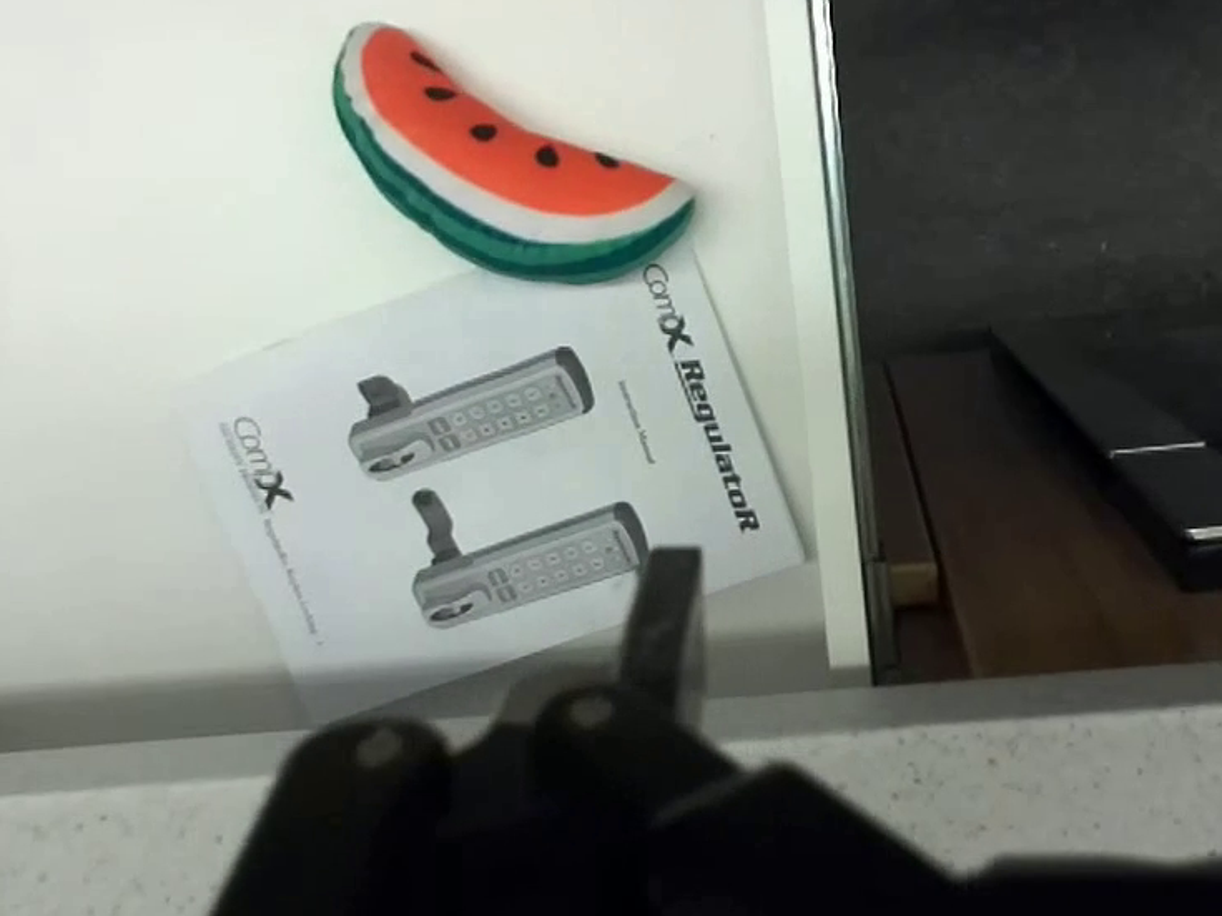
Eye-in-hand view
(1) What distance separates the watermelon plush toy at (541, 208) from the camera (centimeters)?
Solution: 42.3
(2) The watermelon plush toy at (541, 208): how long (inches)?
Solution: 5.0
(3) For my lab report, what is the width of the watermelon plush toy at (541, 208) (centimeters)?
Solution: 5.0
